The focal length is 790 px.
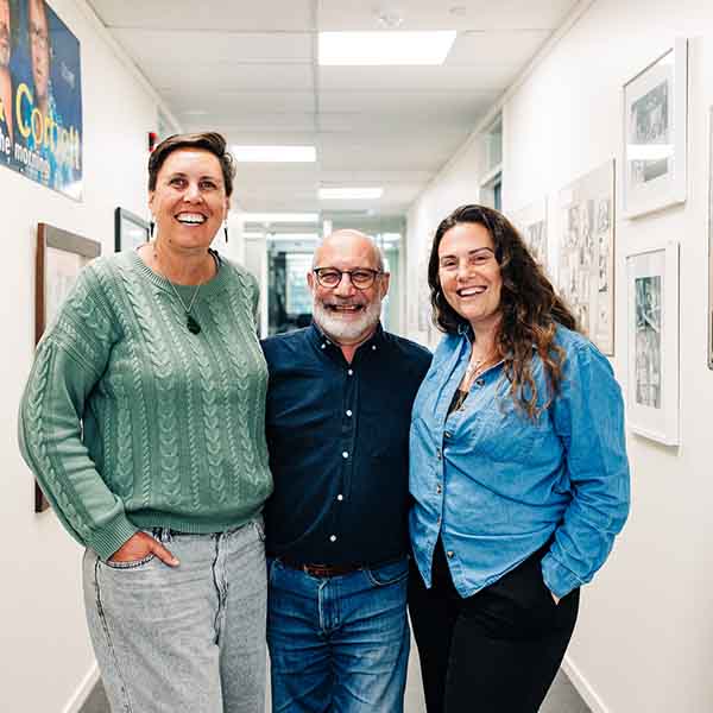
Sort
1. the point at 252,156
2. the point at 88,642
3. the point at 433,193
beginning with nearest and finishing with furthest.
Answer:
1. the point at 88,642
2. the point at 252,156
3. the point at 433,193

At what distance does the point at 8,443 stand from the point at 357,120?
3.57 metres

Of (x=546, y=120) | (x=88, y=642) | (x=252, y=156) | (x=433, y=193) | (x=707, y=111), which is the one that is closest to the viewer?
(x=707, y=111)

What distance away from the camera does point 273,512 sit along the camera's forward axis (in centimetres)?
169

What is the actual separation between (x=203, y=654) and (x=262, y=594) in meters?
0.18

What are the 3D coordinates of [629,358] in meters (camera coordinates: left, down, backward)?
(-0.87, 0.01, -2.51)

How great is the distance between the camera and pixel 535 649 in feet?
5.08

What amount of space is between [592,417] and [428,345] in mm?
6299

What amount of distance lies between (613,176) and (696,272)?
2.50 feet

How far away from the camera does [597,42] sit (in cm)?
287

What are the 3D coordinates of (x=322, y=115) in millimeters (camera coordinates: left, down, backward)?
(213, -1513, -4973)

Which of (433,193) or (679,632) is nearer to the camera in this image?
(679,632)

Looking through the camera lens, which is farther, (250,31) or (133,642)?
(250,31)

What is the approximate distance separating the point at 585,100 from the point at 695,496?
1642 millimetres

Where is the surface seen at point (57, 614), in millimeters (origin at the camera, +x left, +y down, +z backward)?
(996, 861, -2635)

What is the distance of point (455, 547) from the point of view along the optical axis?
157 centimetres

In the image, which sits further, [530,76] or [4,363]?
[530,76]

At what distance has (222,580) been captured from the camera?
148 cm

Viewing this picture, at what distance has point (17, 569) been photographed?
2.27m

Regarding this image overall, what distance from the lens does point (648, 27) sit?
2.38m

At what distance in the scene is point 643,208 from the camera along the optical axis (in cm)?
233

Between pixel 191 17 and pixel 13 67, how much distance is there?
1174mm

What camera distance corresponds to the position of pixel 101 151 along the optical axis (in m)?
3.23
